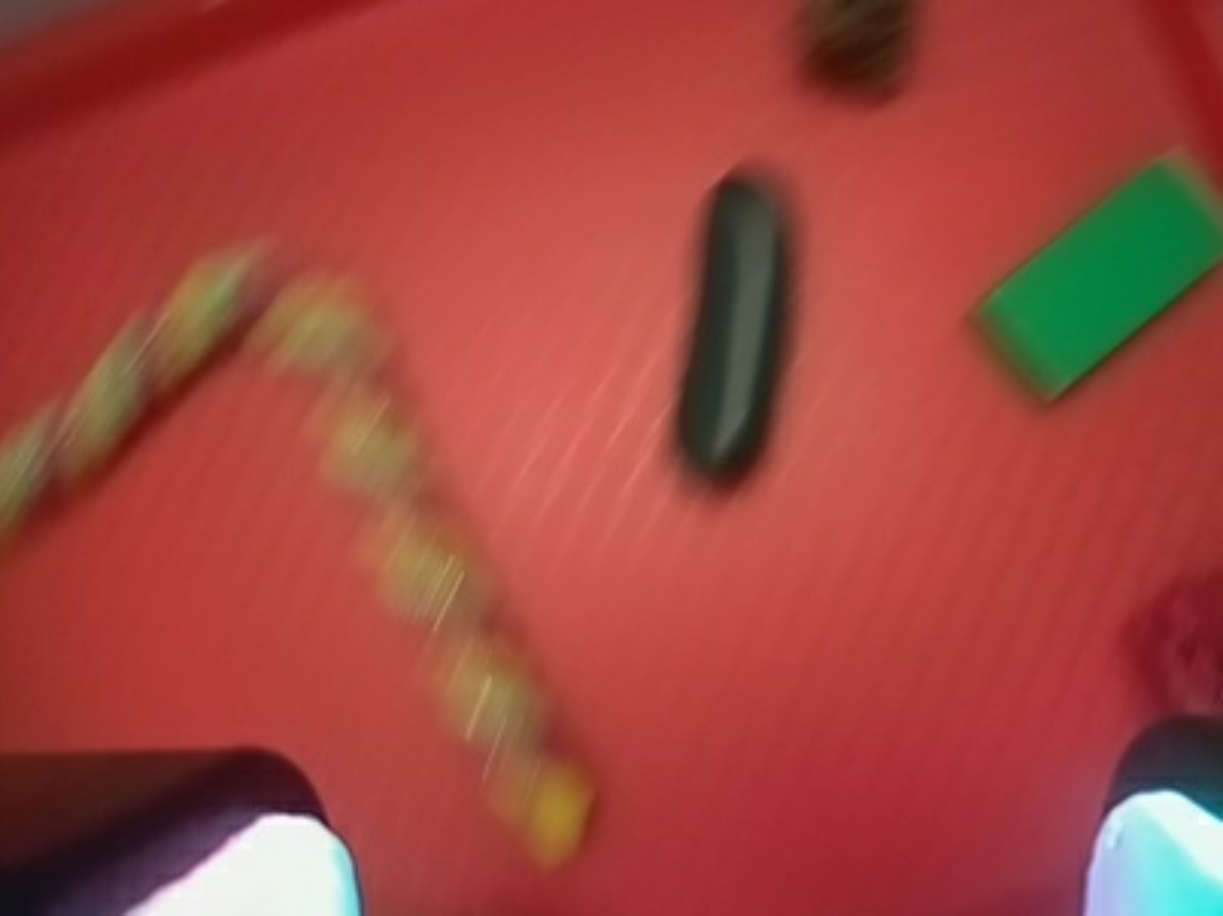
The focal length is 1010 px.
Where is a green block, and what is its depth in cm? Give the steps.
Position in the image: (1106, 277)
Endpoints: (1002, 362), (1212, 192)
Apparent size = sqrt((1212 - 1002)**2 + (362 - 192)**2) = 270 px
True size ~ 6.8 cm
Depth = focal length * true size / apparent size = 1010 * 6.8 / 270 = 25.4 cm
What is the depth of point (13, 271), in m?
0.26
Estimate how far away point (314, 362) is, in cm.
25.2
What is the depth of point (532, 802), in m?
0.24
